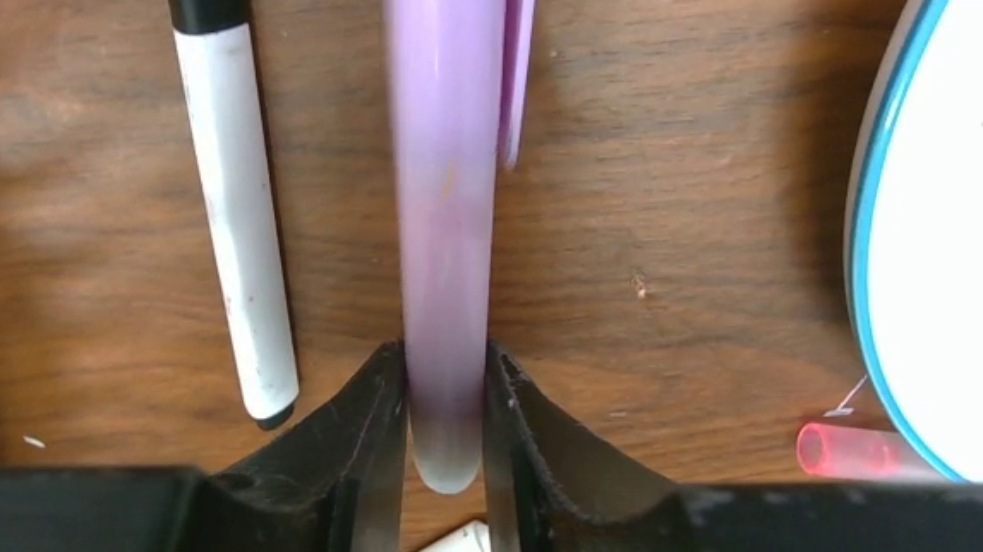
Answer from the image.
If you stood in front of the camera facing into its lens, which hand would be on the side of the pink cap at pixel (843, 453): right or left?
Left
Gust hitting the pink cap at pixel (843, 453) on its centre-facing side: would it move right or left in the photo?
Right
